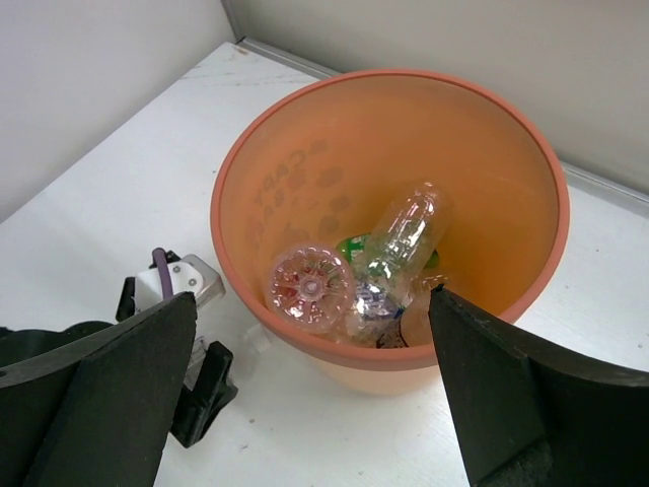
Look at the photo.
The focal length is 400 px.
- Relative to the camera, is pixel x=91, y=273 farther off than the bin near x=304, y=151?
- Yes
